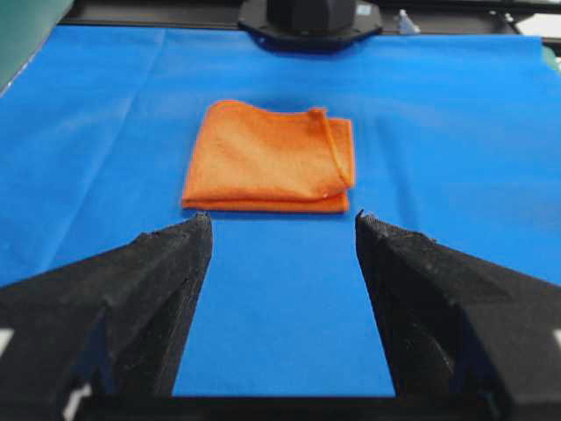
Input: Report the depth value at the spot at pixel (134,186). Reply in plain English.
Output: The distance from the camera to the spot at pixel (134,186) is 0.51 m.
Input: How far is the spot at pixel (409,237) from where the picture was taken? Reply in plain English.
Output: The spot at pixel (409,237) lies at roughly 0.13 m from the camera.
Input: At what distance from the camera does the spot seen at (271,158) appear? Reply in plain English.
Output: From where the picture was taken, the spot seen at (271,158) is about 0.52 m away.
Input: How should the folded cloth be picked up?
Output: Pinch it gently by an edge.
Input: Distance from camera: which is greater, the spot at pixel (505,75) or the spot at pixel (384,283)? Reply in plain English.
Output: Of the pair the spot at pixel (505,75) and the spot at pixel (384,283), the one farther out is the spot at pixel (505,75).
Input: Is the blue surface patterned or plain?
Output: The blue surface is mostly plain, with faint creases.
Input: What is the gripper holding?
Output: The gripper is open and isn't holding anything.
